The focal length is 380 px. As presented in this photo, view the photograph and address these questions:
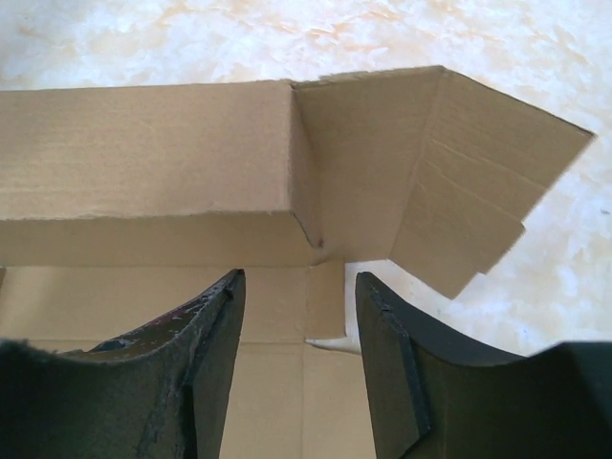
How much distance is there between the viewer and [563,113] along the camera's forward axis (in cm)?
33.5

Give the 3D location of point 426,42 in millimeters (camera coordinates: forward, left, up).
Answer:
(361, -118, 185)

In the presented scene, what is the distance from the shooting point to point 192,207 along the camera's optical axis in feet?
0.412

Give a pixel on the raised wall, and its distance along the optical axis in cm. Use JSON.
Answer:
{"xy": [144, 163], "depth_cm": 13.4}

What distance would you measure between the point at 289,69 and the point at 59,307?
0.954ft

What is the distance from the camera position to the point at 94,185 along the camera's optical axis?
13.2 centimetres

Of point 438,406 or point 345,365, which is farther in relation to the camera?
point 345,365

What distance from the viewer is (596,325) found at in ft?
0.935

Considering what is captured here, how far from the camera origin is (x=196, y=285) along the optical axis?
0.304 meters

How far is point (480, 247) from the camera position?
0.215m

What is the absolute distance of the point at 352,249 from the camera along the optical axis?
0.288 meters

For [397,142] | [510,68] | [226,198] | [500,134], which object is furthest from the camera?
[510,68]

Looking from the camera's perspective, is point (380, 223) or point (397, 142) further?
point (380, 223)

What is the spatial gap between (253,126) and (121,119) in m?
0.052

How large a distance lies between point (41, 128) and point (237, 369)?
20.9cm

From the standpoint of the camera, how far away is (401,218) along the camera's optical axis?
0.244 m

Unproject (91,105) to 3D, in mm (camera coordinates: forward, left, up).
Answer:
(146, 85, 50)

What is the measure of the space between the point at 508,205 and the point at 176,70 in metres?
0.323
